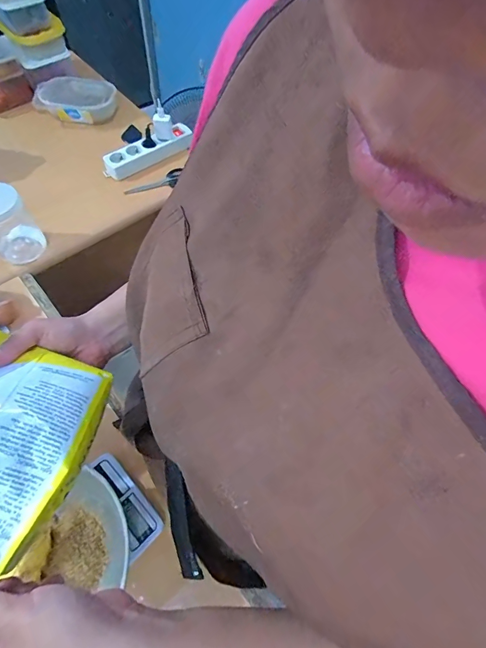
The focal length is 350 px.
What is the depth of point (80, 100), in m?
0.920
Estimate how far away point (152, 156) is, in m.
0.844
